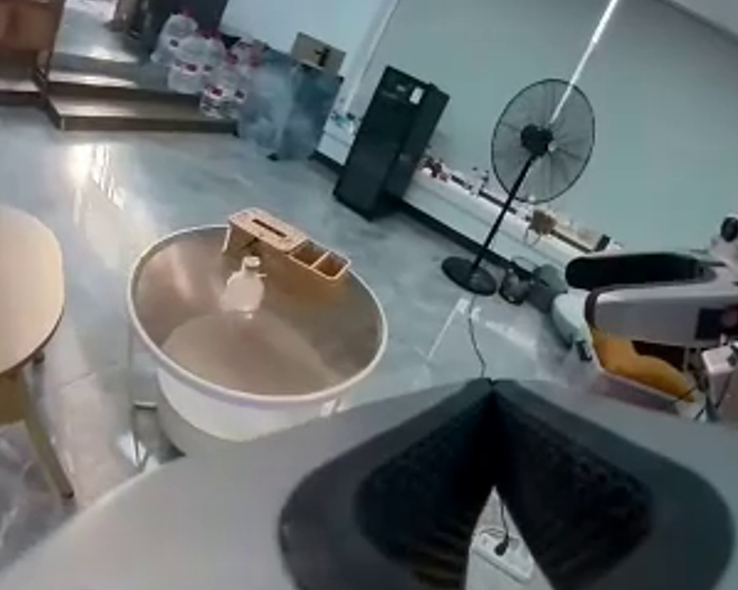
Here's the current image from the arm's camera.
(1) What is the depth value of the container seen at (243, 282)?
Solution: Roughly 0.87 metres
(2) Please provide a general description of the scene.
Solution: The photo shows an indoor room with a shiny grey floor, viewed at a tilt from behind a dark gripper. A round table-like object with a raised rim holds a white bottle and a wooden organiser, and part of a wooden stool or table is visible to the left. In the background are a black cabinet, a standing fan and several large clear bottles near some steps, while robotic equipment appears on the right.
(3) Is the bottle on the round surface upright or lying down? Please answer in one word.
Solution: Upright
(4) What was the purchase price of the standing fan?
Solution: The purchase price of the fan cannot be determined from the photo.
